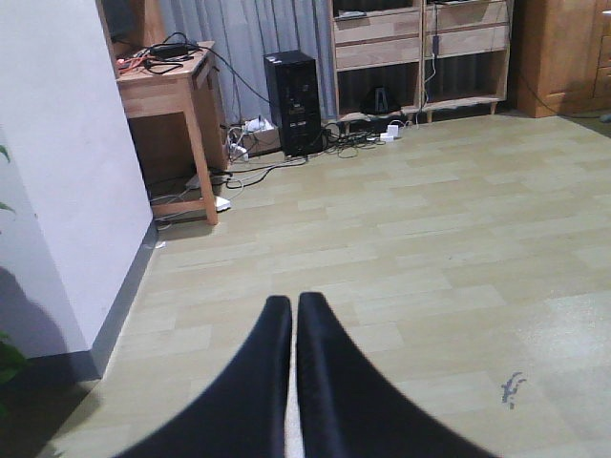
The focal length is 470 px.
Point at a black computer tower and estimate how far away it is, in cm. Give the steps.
Location: (291, 100)
Opposite edges: (289, 52), (301, 156)
Apparent size = √((301 − 289)² + (156 − 52)²) = 105 px
True size ≈ 65.8 cm
Distance from the camera = focal length × true size ÷ apparent size = 470 × 65.8 ÷ 105 = 294.5 cm
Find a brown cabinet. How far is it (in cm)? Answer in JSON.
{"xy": [563, 52], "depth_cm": 302.7}
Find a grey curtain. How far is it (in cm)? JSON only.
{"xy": [247, 30], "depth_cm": 335.8}
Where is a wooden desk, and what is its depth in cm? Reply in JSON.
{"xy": [167, 91], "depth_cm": 200.3}
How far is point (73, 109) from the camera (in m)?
1.487
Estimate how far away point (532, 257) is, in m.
1.735
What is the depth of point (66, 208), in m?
1.351
